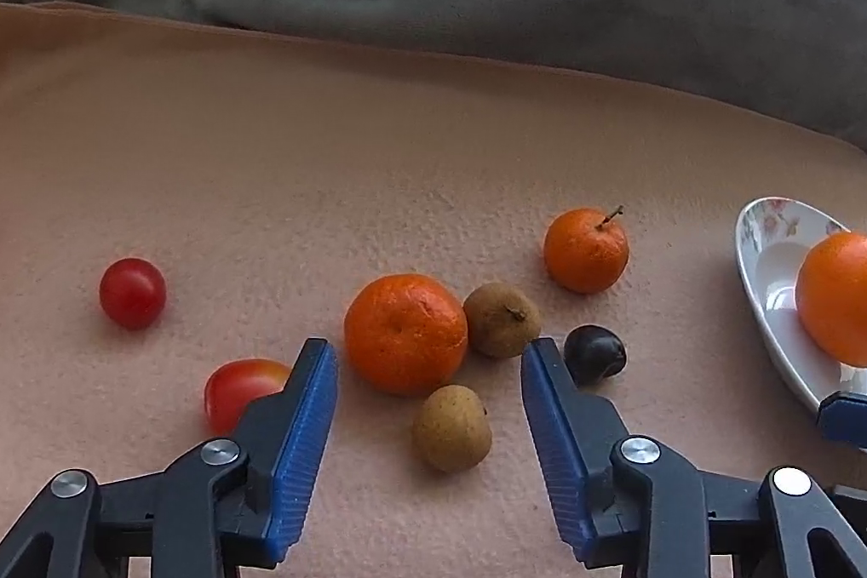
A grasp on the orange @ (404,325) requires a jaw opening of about 1.6 inches.
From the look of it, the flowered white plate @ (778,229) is 10.3 inches from the camera.
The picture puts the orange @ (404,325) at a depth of 6.3 inches.
